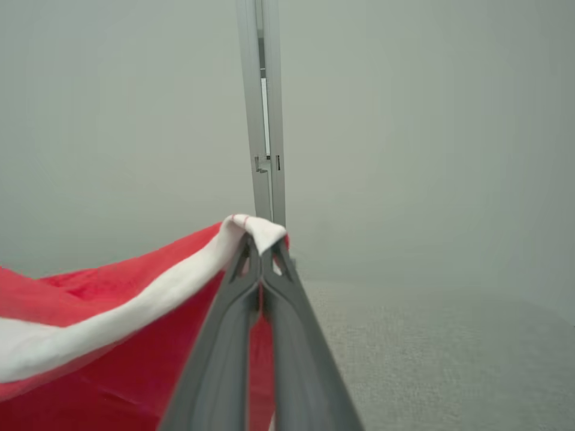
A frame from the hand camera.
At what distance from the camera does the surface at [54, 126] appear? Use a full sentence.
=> The surface at [54, 126] appears at a camera distance of 62.1 centimeters.
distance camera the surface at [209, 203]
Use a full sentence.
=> From the lens, the surface at [209, 203] is about 67.9 centimeters away.
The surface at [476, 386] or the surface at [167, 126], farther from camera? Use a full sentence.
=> Between the surface at [476, 386] and the surface at [167, 126], the more distant from the lens is the surface at [167, 126].
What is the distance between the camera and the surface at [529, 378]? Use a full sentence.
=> The z-distance from the camera to the surface at [529, 378] is 29.2 centimeters.
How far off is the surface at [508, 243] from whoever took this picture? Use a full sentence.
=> Seen from the camera, the surface at [508, 243] lies at a depth of 63.7 centimeters.
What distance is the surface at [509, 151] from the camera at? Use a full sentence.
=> From the viewpoint of this photo, the surface at [509, 151] is 56.1 centimeters away.
